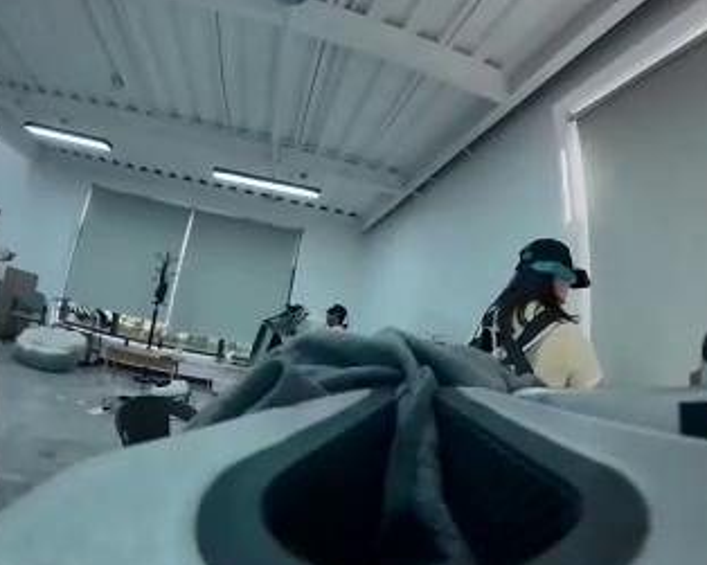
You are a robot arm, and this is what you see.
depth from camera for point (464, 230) 262.6 cm
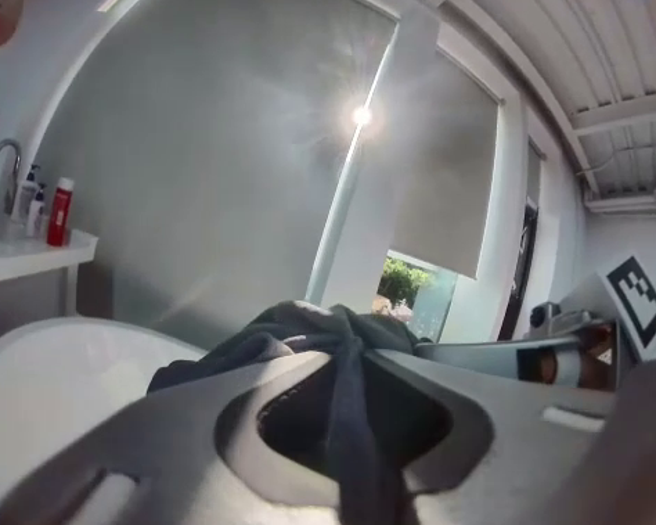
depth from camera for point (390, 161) 74.4 cm
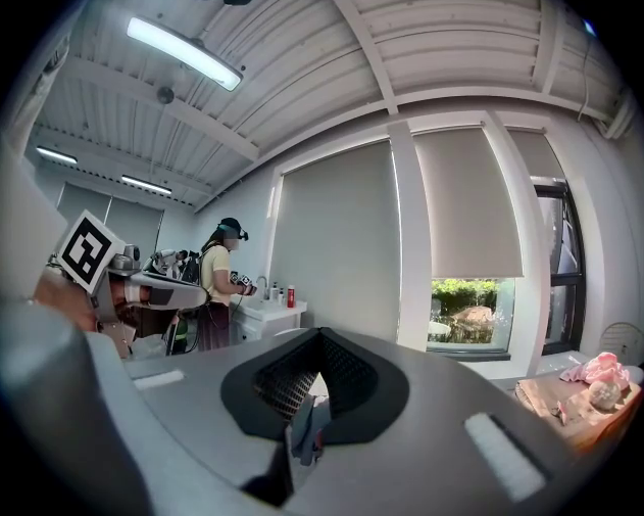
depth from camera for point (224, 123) 141.5 cm
